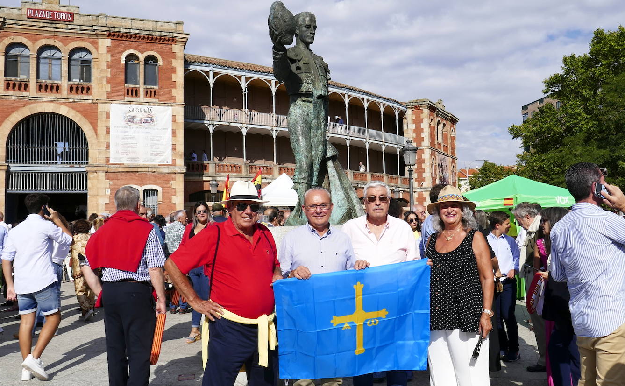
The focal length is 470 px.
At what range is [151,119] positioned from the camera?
24461 mm

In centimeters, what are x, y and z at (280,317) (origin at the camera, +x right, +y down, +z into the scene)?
(-23, 88, 332)

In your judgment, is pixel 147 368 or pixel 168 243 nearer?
pixel 147 368

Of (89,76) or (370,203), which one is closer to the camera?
(370,203)

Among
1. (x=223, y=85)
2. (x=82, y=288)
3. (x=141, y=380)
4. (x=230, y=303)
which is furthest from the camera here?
(x=223, y=85)

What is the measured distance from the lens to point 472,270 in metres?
3.34

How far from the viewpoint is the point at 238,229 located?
333cm

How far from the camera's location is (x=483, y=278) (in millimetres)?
3349

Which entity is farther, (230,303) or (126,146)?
(126,146)

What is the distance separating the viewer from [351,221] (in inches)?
148

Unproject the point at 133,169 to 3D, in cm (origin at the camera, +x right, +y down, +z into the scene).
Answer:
(-910, -119, 2398)

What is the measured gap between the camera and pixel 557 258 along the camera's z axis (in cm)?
331

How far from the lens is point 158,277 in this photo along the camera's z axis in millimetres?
3997

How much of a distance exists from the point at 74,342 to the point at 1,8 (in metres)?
22.8

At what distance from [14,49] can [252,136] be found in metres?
13.8

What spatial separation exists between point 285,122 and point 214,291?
1040 inches

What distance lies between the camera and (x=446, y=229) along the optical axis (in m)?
3.59

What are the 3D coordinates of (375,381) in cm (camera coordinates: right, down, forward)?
(66, 197, 492)

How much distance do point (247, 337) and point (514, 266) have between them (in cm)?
403

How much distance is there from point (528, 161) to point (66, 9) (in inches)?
1052

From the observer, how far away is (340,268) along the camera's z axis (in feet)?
11.4

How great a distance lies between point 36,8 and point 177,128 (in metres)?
8.84

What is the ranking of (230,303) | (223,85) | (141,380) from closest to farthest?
(230,303), (141,380), (223,85)
